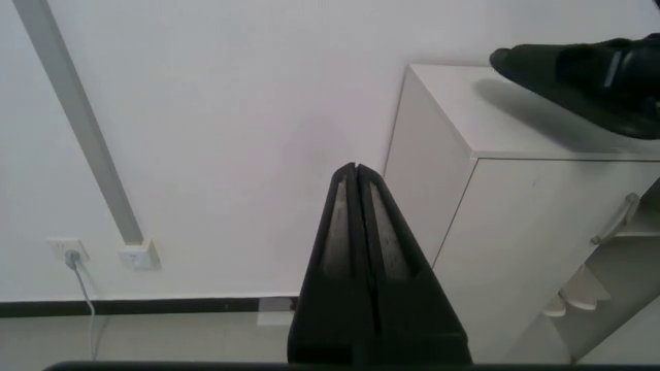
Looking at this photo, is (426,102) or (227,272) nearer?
(426,102)

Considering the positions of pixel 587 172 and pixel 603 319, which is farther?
pixel 603 319

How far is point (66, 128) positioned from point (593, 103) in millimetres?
689

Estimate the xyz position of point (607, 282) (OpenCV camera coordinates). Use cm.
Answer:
(54.7, 18.3, 66.0)

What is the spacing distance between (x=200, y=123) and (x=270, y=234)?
283 millimetres

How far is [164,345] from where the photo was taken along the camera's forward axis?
82.3 centimetres

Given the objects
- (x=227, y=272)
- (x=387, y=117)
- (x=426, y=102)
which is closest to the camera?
(x=426, y=102)

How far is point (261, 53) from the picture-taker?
19.29 inches

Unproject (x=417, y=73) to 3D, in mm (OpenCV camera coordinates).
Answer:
(123, -162, 474)

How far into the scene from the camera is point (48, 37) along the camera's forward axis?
449 millimetres

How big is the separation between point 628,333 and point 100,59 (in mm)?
1002

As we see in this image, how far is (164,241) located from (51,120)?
0.302m

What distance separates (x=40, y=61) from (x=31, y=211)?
0.332m

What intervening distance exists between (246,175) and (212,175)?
6.1 cm

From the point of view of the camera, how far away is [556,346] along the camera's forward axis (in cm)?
77.7

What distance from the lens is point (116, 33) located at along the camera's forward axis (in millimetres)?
461

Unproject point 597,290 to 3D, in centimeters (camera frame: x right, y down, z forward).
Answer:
(53.1, 19.9, 66.6)

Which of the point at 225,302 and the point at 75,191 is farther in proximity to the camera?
the point at 225,302

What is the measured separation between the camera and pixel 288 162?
0.612 meters

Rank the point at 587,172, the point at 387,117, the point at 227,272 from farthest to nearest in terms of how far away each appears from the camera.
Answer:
the point at 227,272 → the point at 387,117 → the point at 587,172

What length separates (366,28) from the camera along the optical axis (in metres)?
0.483

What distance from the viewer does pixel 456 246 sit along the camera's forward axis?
398mm

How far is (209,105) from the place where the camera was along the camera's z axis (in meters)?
0.532
